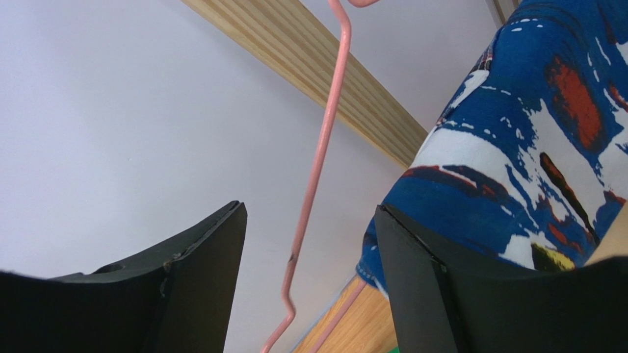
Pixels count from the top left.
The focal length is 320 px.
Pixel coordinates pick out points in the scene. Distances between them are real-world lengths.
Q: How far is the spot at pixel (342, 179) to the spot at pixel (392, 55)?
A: 0.189m
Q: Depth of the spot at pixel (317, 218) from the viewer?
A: 0.503m
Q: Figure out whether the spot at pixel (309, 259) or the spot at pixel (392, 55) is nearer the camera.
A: The spot at pixel (392, 55)
